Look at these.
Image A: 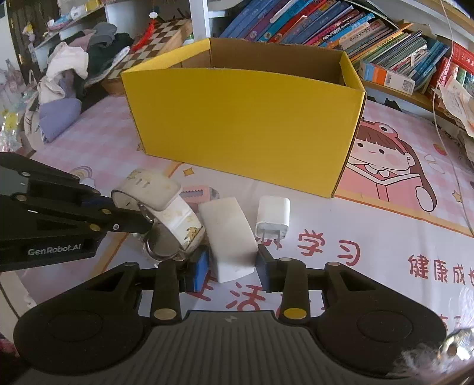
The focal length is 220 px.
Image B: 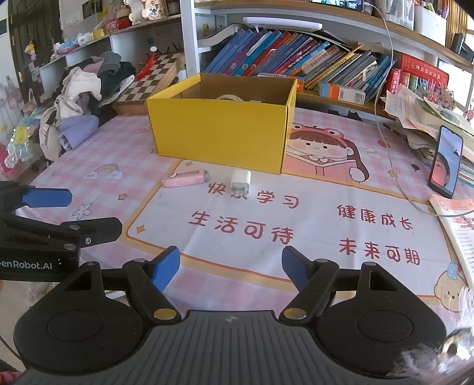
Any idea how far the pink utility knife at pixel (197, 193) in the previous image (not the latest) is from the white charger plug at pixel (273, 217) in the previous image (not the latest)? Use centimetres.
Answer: Approximately 7.6cm
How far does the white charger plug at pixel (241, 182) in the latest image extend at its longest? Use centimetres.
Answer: Approximately 4.0cm
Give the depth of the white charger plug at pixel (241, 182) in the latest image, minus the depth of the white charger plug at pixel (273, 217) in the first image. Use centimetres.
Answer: 13.3cm
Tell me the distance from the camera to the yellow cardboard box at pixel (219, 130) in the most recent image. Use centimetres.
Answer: Approximately 33.3cm
